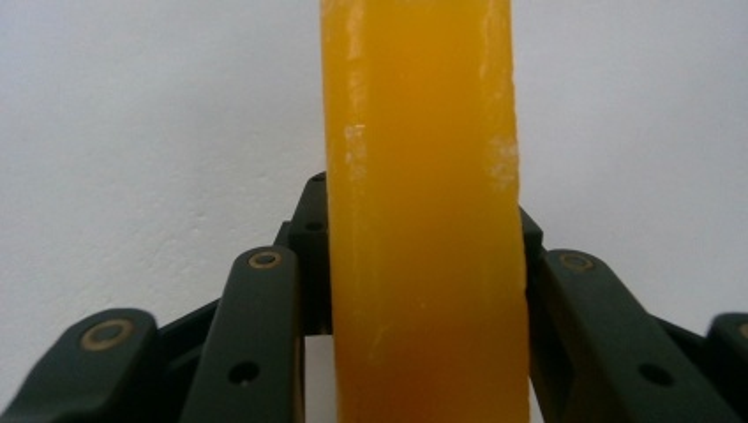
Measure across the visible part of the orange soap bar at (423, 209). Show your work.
Actual size ≈ 3.6 cm
Edge pixels: (330, 214), (517, 206)
Size in pixels = √((517 - 330)² + (214 - 206)²) = 187 px
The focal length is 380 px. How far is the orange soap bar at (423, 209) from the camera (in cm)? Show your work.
Depth = focal length × actual size / size in pixels = 380 × 3.6 / 187 = 7.3 cm
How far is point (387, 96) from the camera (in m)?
0.069
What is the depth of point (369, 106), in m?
0.070
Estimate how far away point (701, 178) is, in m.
0.127
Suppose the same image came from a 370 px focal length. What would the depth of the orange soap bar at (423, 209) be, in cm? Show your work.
Depth = focal length × actual size / size in pixels = 370 × 3.6 / 187 = 7.1 cm
